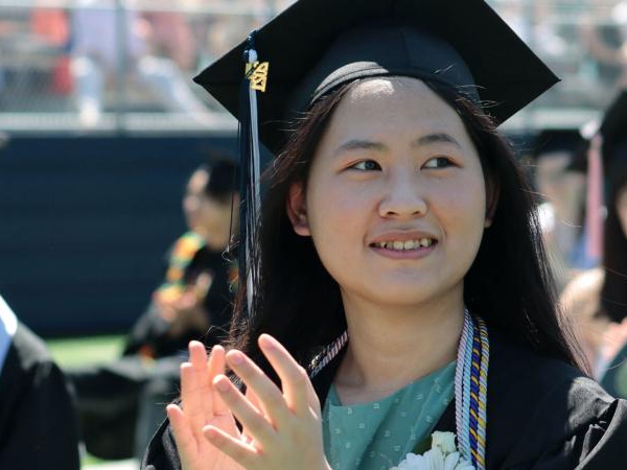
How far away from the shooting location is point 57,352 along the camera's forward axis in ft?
64.5

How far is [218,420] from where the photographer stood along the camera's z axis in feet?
14.1

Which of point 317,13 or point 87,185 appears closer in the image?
point 317,13

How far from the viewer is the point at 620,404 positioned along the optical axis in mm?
4182

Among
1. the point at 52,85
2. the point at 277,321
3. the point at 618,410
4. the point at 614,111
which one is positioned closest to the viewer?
the point at 618,410

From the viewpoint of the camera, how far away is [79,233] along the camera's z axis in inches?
854

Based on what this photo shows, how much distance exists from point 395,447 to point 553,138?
1031cm

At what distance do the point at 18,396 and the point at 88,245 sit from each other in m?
14.9

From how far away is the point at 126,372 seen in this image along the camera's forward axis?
522 inches

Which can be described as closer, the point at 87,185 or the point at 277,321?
the point at 277,321

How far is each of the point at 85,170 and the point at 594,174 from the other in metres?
11.7

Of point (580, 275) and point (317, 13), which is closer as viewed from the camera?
point (317, 13)

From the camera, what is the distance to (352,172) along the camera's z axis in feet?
14.7

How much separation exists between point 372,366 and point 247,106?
1.86 ft

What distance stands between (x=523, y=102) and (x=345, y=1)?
1.63ft

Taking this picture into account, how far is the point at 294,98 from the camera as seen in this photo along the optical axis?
4.98m

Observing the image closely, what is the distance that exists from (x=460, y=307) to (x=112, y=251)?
680 inches

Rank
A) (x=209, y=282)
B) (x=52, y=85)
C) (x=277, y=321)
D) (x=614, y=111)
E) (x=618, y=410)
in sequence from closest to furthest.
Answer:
(x=618, y=410) → (x=277, y=321) → (x=614, y=111) → (x=209, y=282) → (x=52, y=85)

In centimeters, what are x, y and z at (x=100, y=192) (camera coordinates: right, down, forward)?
(-178, -35, 2171)

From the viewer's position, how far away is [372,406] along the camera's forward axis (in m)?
4.63

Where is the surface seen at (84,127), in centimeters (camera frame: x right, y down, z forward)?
(-187, -88, 2118)

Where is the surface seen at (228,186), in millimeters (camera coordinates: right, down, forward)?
(-453, -258, 13784)

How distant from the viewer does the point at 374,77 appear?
4553 mm
